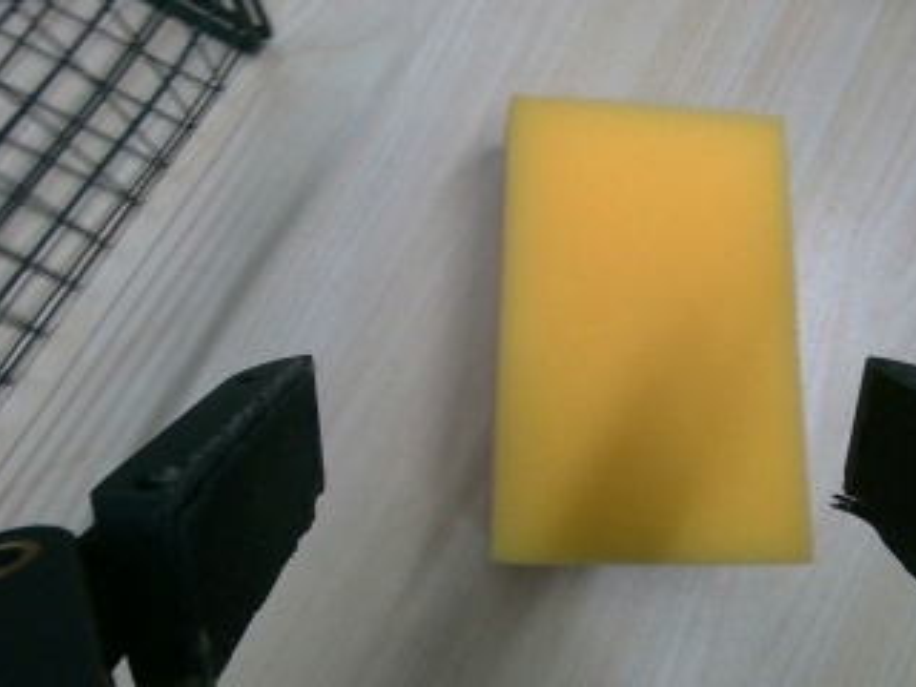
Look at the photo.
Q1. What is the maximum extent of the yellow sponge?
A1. about 4.1 inches

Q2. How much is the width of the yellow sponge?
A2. about 2.7 inches

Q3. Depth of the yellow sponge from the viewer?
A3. about 5.4 inches

